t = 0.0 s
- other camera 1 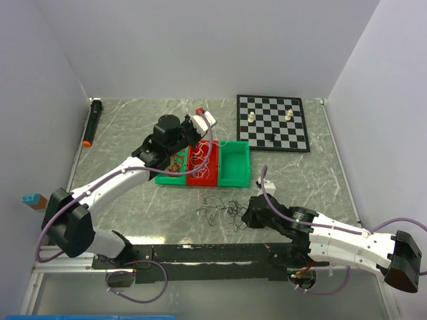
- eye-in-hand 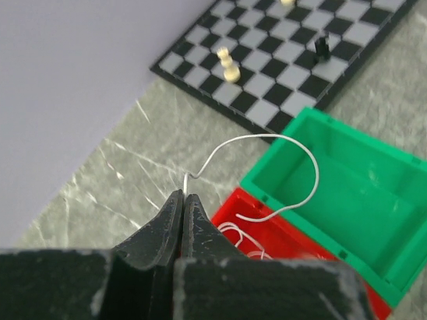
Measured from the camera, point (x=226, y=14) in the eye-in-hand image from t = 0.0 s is 56.0cm away.
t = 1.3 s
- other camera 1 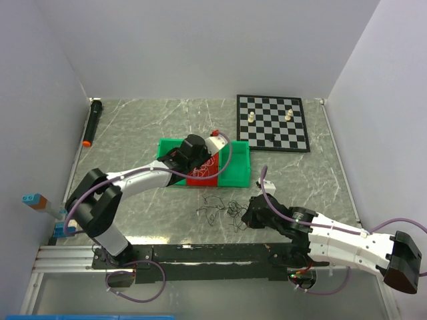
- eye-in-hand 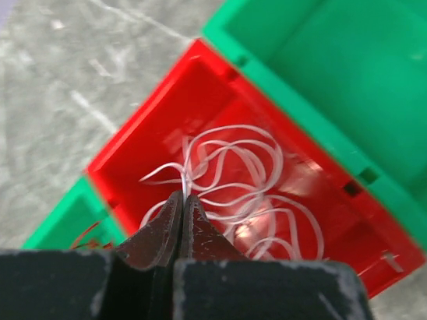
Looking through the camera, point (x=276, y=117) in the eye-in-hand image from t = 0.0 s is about 42.9cm away.
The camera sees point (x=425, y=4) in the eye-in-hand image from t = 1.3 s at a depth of 19.8cm.
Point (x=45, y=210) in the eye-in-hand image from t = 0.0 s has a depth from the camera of 52.3cm.
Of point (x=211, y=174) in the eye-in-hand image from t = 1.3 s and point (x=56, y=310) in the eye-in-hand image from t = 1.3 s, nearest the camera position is point (x=56, y=310) in the eye-in-hand image from t = 1.3 s.
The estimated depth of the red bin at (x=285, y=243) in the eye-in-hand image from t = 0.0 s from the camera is 36.8cm.
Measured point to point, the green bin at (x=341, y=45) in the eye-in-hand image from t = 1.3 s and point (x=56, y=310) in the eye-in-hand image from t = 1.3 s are 24.6cm apart.
